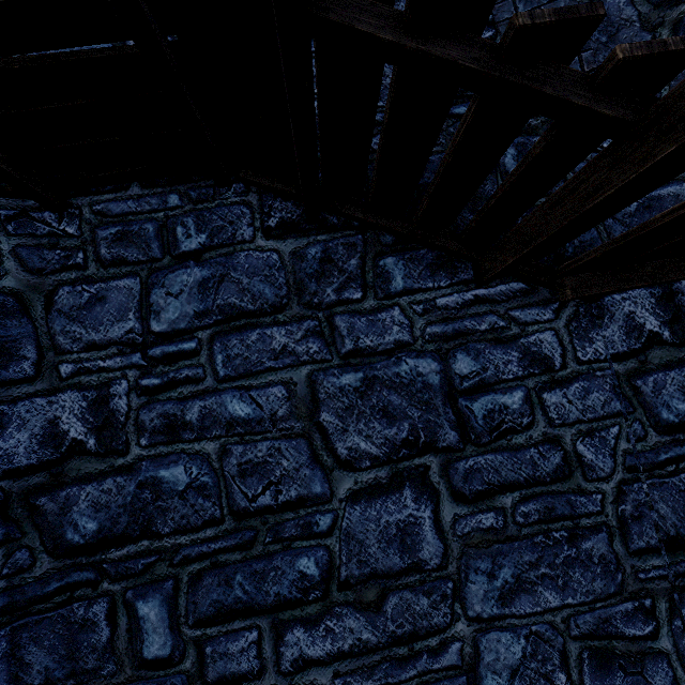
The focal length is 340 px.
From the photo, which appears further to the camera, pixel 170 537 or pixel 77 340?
pixel 77 340

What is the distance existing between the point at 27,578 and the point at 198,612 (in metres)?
1.20

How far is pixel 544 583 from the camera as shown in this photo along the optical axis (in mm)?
2557

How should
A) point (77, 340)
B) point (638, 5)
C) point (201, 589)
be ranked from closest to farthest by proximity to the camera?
point (201, 589) → point (77, 340) → point (638, 5)

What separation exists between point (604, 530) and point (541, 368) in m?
1.30

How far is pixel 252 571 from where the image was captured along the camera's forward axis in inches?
98.7

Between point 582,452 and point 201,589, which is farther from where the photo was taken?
point 582,452

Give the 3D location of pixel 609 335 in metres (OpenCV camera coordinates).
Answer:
(2.20, -0.06, 2.82)

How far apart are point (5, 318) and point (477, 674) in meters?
4.37

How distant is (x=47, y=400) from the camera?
260 cm

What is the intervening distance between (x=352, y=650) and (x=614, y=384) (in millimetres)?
2848

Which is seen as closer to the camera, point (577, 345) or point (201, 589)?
point (201, 589)

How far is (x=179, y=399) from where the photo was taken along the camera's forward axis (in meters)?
2.65

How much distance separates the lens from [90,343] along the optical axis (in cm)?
268

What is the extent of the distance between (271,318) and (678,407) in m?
3.35

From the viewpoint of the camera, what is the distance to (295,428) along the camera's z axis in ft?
8.68

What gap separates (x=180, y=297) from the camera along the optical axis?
2.75 m

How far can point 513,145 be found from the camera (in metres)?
3.02

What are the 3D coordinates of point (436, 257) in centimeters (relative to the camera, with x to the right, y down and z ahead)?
(78, -71, 286)

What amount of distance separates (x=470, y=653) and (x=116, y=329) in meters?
3.60

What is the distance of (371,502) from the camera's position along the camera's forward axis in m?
2.59

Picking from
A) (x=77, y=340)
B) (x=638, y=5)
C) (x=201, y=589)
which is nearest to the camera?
(x=201, y=589)

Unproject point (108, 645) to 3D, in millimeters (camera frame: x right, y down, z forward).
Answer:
(-1648, 2139, 2414)
